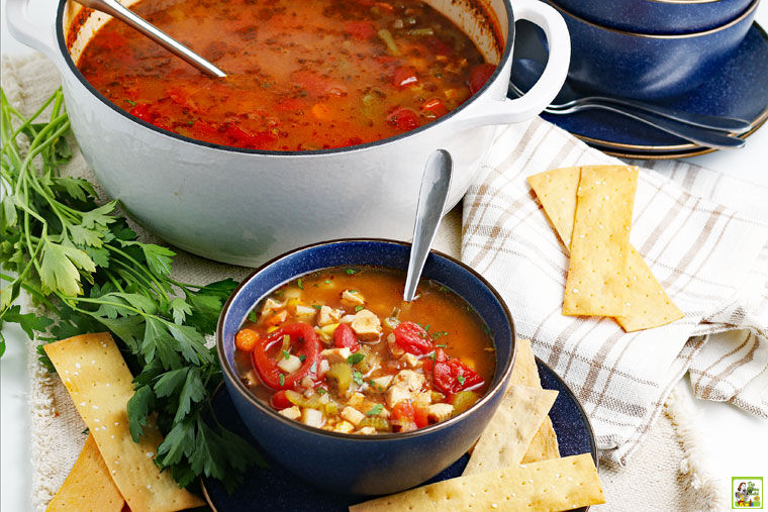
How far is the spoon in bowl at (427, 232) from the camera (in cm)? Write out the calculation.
Edges: (443, 149), (409, 302)
Physical size ≈ 9.5 cm
Apparent size = sqrt((443 - 409)^2 + (302 - 149)^2) = 157 px
Focal length ≈ 1550 px
Depth = focal length * physical size / apparent size = 1550 * 9.5 / 157 = 93.8 cm
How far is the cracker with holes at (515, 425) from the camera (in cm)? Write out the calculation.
Edges: (462, 475), (557, 391)
Physical size ≈ 7.2 cm
Apparent size = sqrt((557 - 462)^2 + (475 - 391)^2) = 127 px
Depth = focal length * physical size / apparent size = 1550 * 7.2 / 127 = 87.9 cm
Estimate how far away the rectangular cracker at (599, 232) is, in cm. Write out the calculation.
Edges: (608, 165), (592, 316)
Physical size ≈ 9.9 cm
Apparent size = sqrt((608 - 592)^2 + (316 - 165)^2) = 152 px
Depth = focal length * physical size / apparent size = 1550 * 9.9 / 152 = 101.0 cm
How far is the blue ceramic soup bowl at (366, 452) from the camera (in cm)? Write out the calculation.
Edges: (219, 361), (514, 361)
Physical size ≈ 15.8 cm
Apparent size = 514 - 219 = 295 px
Depth = focal length * physical size / apparent size = 1550 * 15.8 / 295 = 83.0 cm
